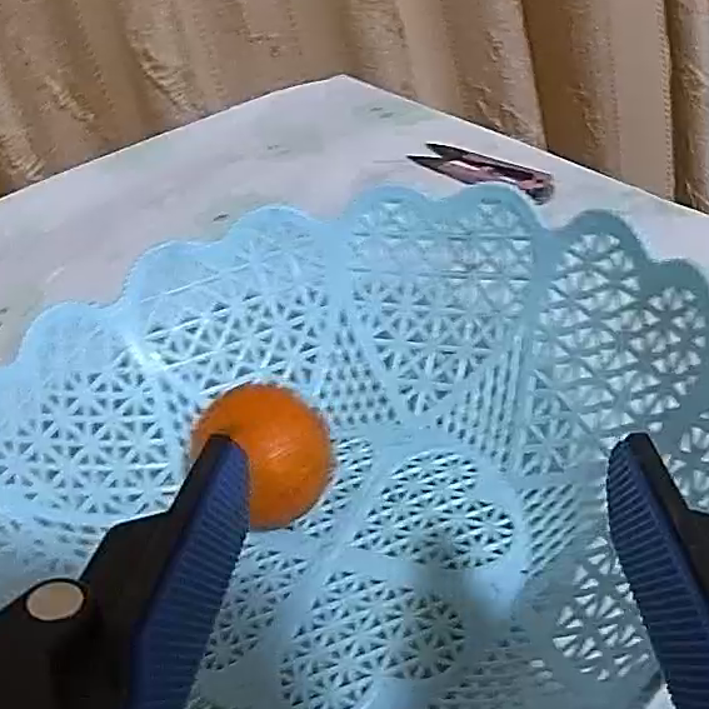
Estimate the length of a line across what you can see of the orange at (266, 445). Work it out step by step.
True size: about 3.7 cm
Edges: (224, 393), (313, 504)
Apparent size = sqrt((313 - 224)^2 + (504 - 393)^2) = 142 px
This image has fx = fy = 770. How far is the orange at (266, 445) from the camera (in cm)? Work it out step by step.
Depth = focal length * true size / apparent size = 770 * 3.7 / 142 = 20.1 cm
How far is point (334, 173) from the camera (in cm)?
41.0
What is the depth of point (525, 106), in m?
0.87
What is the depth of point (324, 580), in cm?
18.3
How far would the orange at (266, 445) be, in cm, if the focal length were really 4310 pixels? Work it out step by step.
Depth = focal length * true size / apparent size = 4310 * 3.7 / 142 = 112.3 cm
